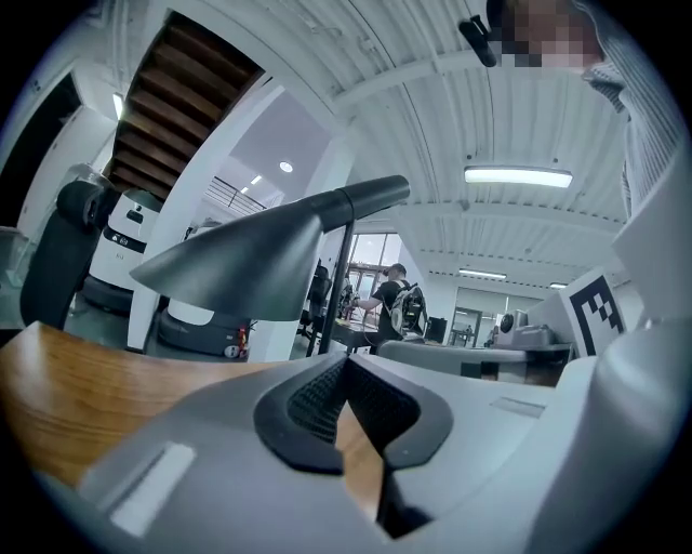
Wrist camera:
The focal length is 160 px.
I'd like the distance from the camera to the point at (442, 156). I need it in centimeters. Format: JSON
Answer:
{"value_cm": 150.3}
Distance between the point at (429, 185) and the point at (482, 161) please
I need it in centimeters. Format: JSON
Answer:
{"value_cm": 79.5}
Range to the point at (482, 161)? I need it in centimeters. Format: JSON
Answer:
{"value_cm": 131.6}
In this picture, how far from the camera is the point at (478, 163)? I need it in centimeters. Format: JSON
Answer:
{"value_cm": 136.8}
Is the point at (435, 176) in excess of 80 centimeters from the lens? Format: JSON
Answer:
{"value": true}
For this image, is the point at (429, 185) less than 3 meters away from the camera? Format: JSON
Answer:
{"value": true}
